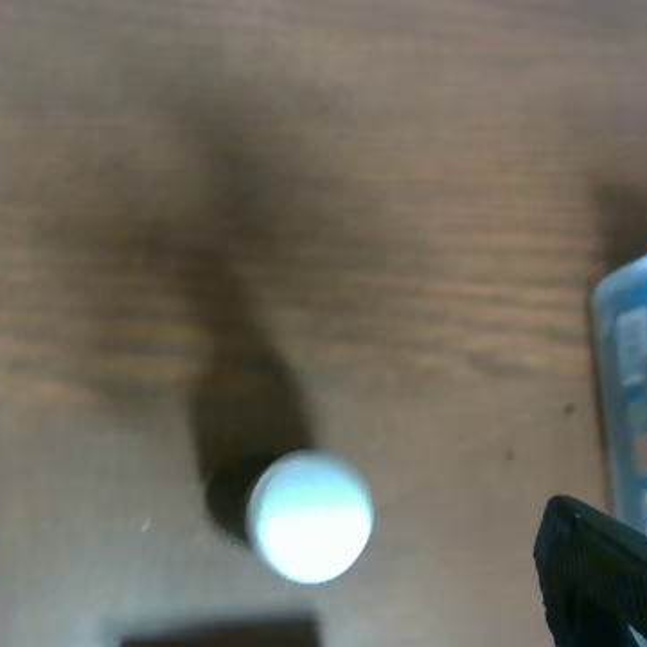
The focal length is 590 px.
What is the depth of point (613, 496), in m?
0.270
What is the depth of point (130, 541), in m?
0.245
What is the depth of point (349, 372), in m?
0.272
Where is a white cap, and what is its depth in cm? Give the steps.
Position in the image: (308, 504)
Edge pixels: (280, 574), (338, 459)
Span in pixels = √((338 - 280)² + (574 - 459)²) = 129 px
Real span ≈ 3.4 cm
Depth = focal length × real span / span in pixels = 590 × 3.4 / 129 = 15.6 cm
